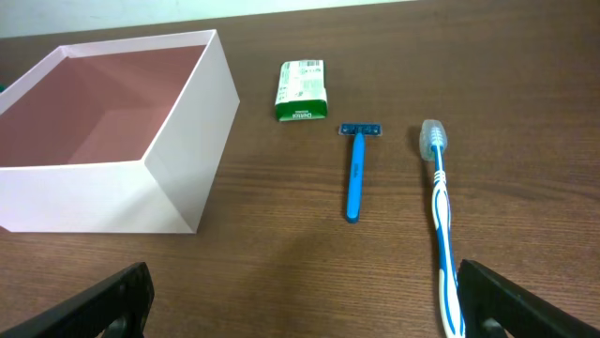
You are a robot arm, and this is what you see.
In the gripper's forward direction, the gap from the tips to the blue razor at [359, 130] measures 23 centimeters.
Taken left-right from the claw, the toothbrush at [434, 140] is located 12 centimeters to the right.
To line up with the blue razor at [359, 130], the gripper must shift right.
Looking through the camera, the box at [117, 113] is about 41 centimeters away.
Measured against the claw, the box at [117, 113] lies left.
